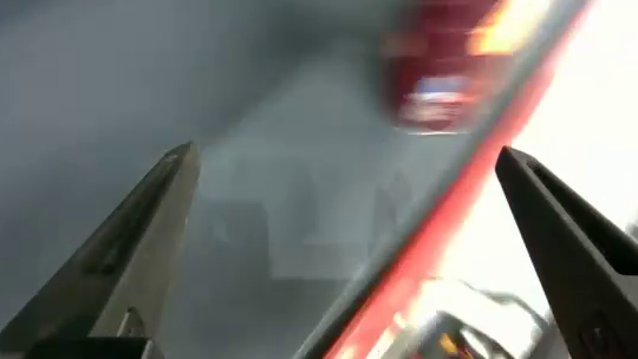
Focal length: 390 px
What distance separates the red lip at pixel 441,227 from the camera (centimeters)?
22.4

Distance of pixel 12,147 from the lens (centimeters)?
23.0

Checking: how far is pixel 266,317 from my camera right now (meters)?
0.192

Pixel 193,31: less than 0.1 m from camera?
No.

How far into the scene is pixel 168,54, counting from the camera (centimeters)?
26.7

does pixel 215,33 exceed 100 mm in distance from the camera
Yes.

